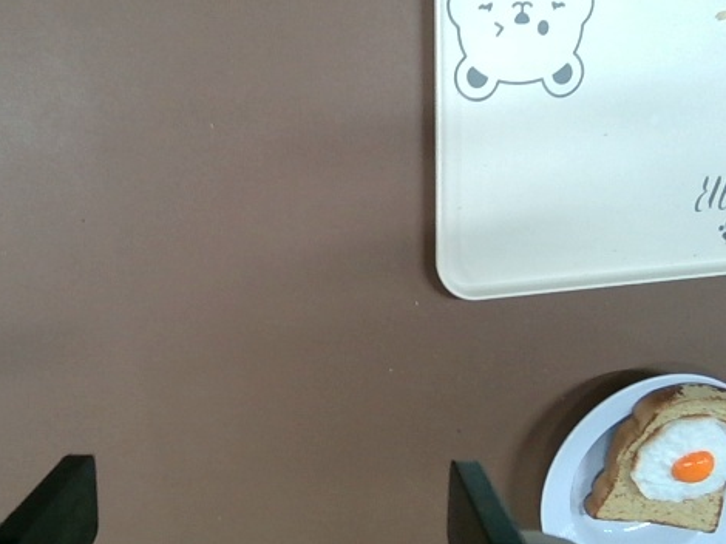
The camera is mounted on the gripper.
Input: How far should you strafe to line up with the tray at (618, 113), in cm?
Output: 25.3 to the right
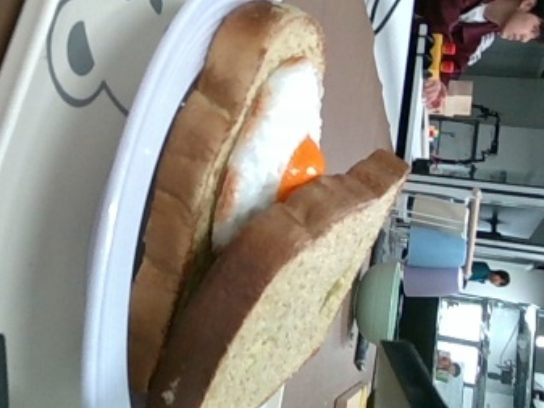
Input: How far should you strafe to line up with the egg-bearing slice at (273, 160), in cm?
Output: 2.4 to the right
